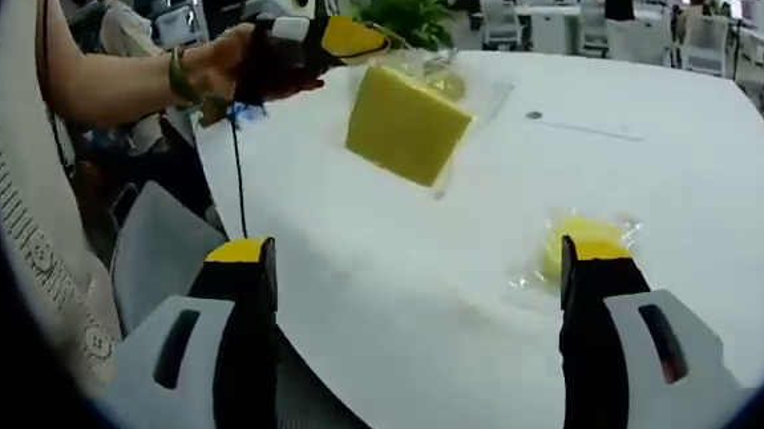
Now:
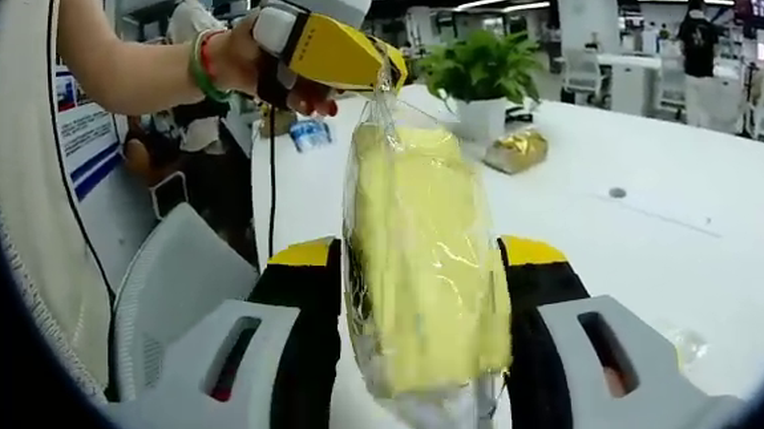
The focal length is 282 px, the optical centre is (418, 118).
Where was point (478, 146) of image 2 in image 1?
hidden
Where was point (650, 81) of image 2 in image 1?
[572, 28]
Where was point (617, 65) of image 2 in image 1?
[536, 15]
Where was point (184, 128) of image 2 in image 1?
[129, 133]
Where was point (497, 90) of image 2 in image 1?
[412, 41]
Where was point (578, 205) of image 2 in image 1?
[498, 127]
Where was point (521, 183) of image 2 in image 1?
hidden
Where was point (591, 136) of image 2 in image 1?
[508, 73]
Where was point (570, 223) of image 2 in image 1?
[493, 142]
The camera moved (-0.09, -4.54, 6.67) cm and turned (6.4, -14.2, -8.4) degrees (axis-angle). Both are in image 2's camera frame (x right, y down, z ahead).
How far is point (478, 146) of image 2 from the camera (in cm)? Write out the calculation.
Same point in image 1: hidden, so can't triangulate
Depth ≈ 77.0 cm
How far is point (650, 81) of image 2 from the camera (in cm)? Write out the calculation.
Same point in image 1: (572, 28)
Lens distortion: too large to triangulate
Depth ≈ 219.8 cm
